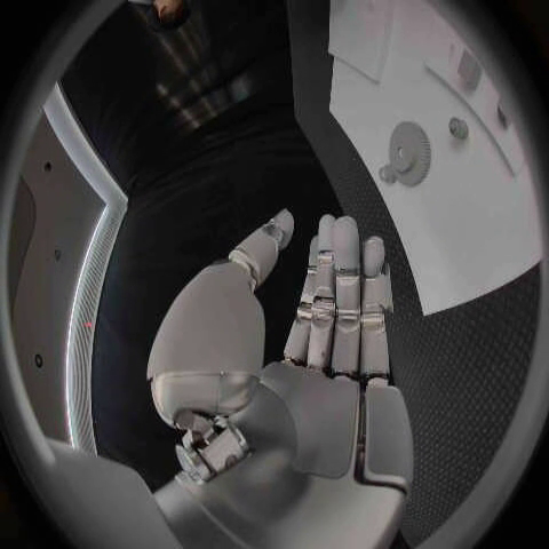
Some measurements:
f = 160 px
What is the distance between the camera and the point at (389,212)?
19.3 cm
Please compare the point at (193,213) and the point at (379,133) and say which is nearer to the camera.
The point at (379,133)
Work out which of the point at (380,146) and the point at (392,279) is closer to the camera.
The point at (380,146)
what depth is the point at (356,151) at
23.8 cm
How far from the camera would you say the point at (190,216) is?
105.8 cm
